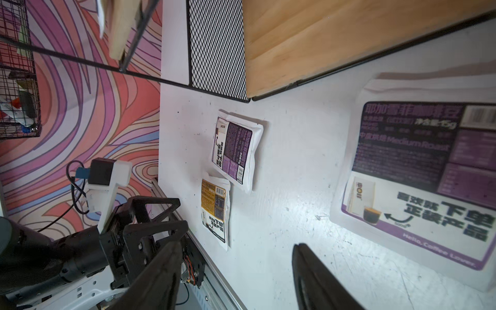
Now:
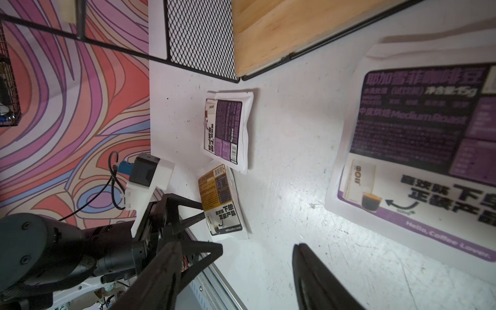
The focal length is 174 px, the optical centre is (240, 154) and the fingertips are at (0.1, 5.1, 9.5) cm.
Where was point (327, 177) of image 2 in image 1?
[332, 191]
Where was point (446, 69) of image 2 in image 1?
[431, 105]
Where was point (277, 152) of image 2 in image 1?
[284, 168]
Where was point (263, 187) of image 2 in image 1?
[271, 199]
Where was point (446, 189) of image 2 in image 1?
[436, 206]
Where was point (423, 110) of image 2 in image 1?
[413, 138]
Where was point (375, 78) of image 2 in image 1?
[372, 108]
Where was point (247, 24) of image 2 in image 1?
[258, 53]
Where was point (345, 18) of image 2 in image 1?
[346, 56]
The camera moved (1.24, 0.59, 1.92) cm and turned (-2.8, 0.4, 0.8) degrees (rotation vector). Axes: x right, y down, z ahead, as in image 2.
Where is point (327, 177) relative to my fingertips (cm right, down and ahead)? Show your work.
Same point in image 1: (332, 191)
Lens distortion: small
Corrected for the turn = (332, 191) rotated by (2.8, -0.4, -0.8) degrees = (330, 181)
Parallax in y = 181 - 177 = 4 px, too small to triangulate
Depth by eye: about 16.3 cm
Right of the camera: about 8.2 cm
Down from the camera: about 2.0 cm
Offset = (right, down, depth) - fingertips = (8.2, 2.0, 16.3) - (0.1, 5.1, 9.5) = (8.1, -3.1, 6.8) cm
If I closed now, would that point be between the fingertips? no
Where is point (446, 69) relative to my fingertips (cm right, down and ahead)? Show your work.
Same point in image 1: (431, 105)
Lens distortion: small
Corrected for the turn = (431, 105) rotated by (2.8, -0.4, -0.8) degrees = (430, 93)
Parallax in y = 93 - 69 = 24 px
Pixels from centre = 93 - 154 = -61 px
Depth = (focal length * move down - pixels from centre * move ahead) / parallax = (174 * 0.59 - (-61) * 1.92) / 24 = (102.66 - (-117.12)) / 24 = 219.78 / 24 = 9.2 cm
Right of the camera: about 10.9 cm
Down from the camera: about -4.2 cm
Offset = (right, down, depth) - fingertips = (10.9, -4.2, 9.2) - (0.1, 5.1, 9.5) = (10.8, -9.3, -0.3) cm
If I closed now, would that point be between the fingertips? no
